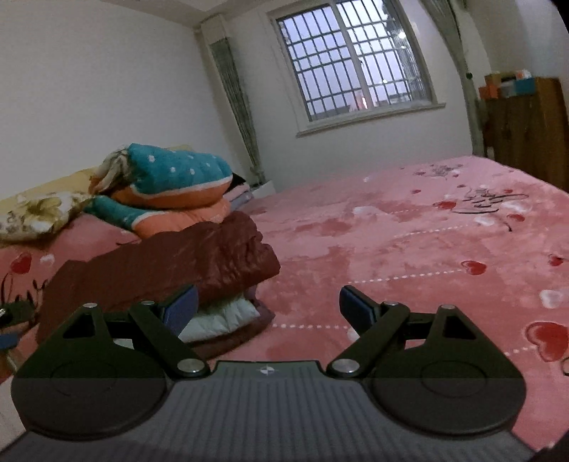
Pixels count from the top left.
Which one's further back, pixel x=88, y=135 or pixel x=214, y=260? -> pixel x=88, y=135
From where this photo was taken, how far away is pixel x=227, y=53? Round it. Don't use digits. -> seven feet
Are the camera and pixel x=385, y=70 separated by more than 3 feet? -> yes
What's the spatial distance between pixel x=227, y=53 and pixel x=214, y=260? Round it. Don't use digits. -> nine feet
Which one is farther, camera-wise: pixel x=246, y=106 or pixel x=369, y=237? -> pixel x=246, y=106
how far apart pixel x=84, y=144 and pixel x=369, y=237
Round it. Don't use digits. -> five feet
